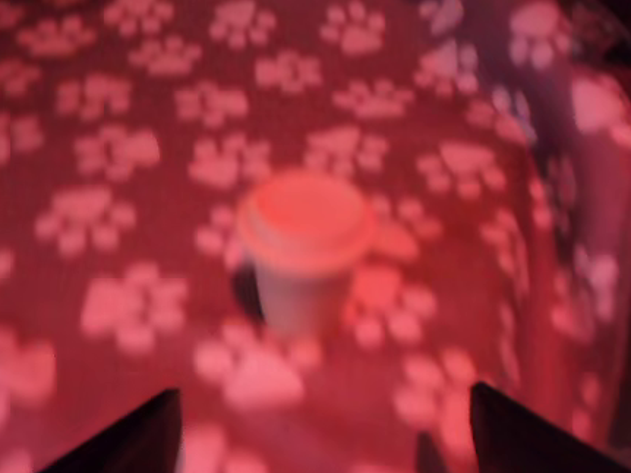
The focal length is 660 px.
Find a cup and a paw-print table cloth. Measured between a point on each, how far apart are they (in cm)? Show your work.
Cup: at (306, 224), depth ≈ 16.5 cm
Paw-print table cloth: at (104, 68), depth ≈ 29.6 cm
Difference in the image plane ≈ 11.7 cm
Depth difference = 29.6 - 16.5 = 13.1 cm
Straight-line distance = √(difference in the image plane² + depth difference²) = √(11.7² + 13.1²) = 17.6 cm
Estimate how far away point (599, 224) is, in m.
0.225
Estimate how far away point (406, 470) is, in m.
0.161
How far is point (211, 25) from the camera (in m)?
0.321
